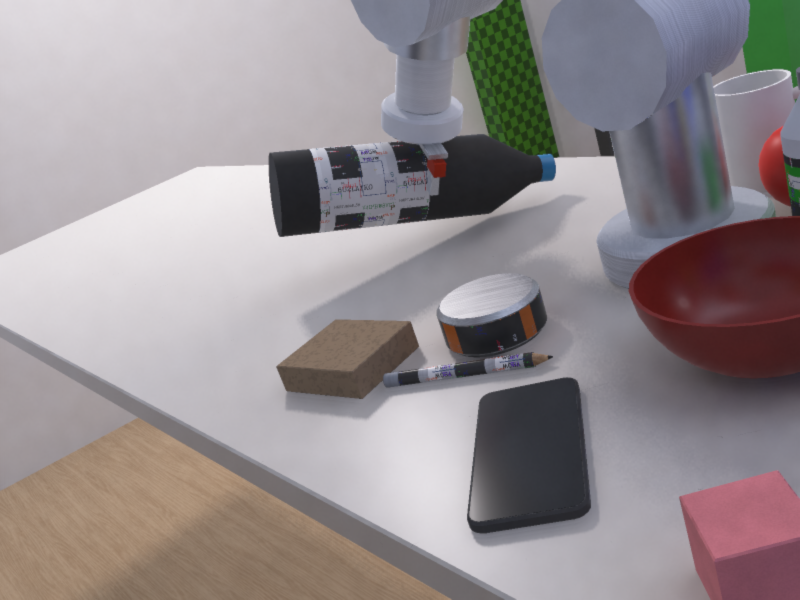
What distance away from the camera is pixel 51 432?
2.836 meters

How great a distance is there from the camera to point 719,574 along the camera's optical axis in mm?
347

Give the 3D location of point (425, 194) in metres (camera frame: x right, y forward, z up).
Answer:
(0.026, 0.889, 0.110)

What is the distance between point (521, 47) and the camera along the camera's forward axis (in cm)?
345.9

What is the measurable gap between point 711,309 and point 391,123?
0.391 meters

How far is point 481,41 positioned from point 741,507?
3.158 m

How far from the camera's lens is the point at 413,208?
89.5cm

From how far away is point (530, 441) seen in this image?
1.730ft

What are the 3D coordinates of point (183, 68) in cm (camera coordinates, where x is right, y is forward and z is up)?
(-72.1, 284.9, 77.1)

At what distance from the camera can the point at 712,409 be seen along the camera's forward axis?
0.513m

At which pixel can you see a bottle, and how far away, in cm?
[395, 183], 87.7 cm

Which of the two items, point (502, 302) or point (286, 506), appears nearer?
point (502, 302)

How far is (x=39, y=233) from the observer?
2.711 meters

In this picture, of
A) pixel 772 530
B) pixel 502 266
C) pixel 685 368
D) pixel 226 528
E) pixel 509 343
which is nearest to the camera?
pixel 772 530

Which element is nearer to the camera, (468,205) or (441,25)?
(441,25)

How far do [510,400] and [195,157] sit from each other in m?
2.528

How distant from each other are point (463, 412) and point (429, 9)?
0.358 metres

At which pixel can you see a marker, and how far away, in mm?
(464, 369), 640 mm

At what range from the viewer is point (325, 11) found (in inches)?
120.80
